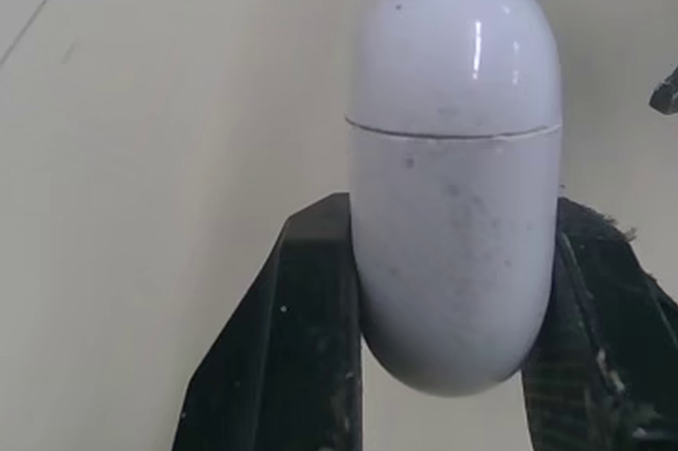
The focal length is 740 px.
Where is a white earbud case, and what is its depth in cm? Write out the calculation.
Pixel: (452, 174)
Endpoints: (350, 173), (558, 173)
Span in pixels = 558 - 350 = 208 px
Real span ≈ 2.0 cm
Depth = focal length × real span / span in pixels = 740 × 2.0 / 208 = 7.1 cm
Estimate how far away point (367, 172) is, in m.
0.071
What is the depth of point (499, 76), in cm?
6.7
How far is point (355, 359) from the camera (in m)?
0.063
